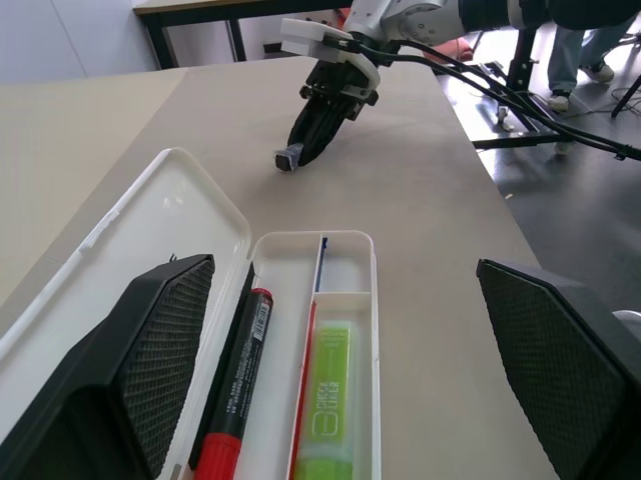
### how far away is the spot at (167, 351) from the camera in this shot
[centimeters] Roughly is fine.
7 centimeters

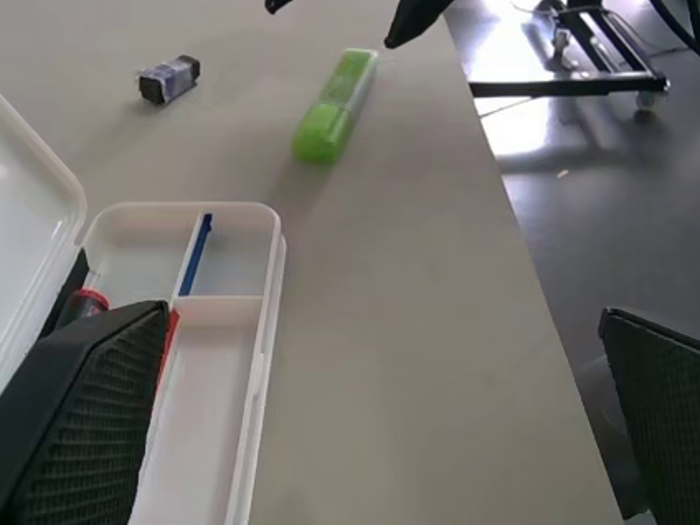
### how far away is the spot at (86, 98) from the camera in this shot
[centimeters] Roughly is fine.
40 centimeters

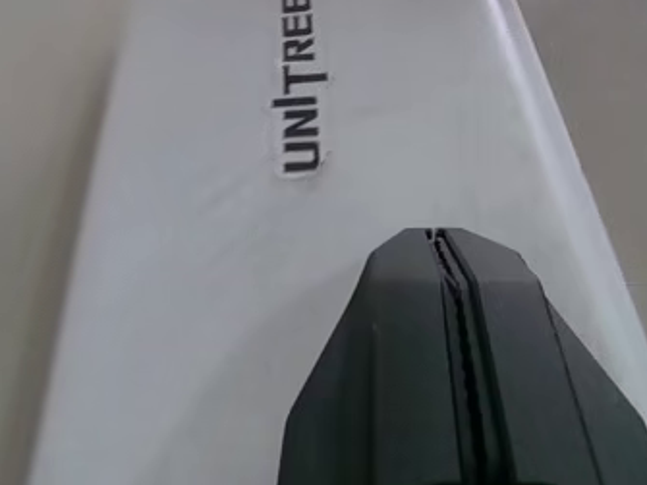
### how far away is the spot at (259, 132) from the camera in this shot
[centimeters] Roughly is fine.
15 centimeters

